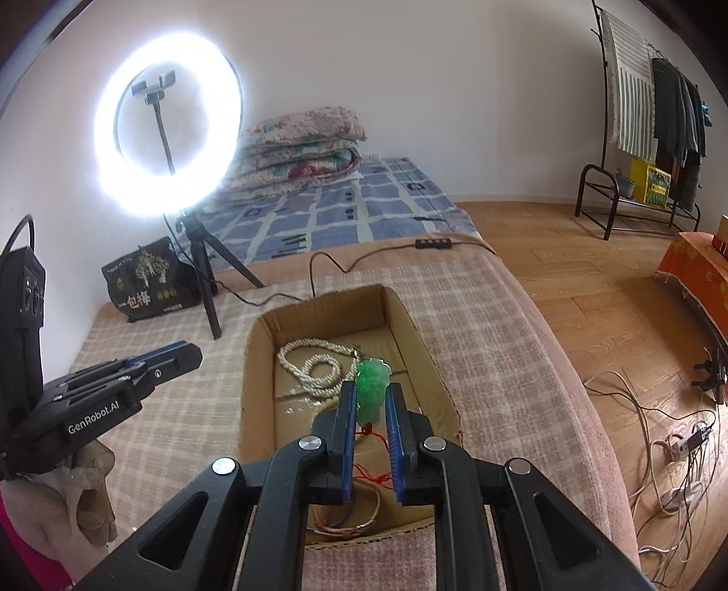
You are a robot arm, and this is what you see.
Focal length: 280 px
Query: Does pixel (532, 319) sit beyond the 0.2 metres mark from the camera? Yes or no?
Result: Yes
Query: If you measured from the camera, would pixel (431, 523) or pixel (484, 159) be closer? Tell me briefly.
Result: Pixel (431, 523) is nearer.
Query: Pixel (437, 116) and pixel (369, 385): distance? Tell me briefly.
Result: Around 1.615 metres, point to point.
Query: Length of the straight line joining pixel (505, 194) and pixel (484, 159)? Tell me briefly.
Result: They're about 0.280 metres apart.
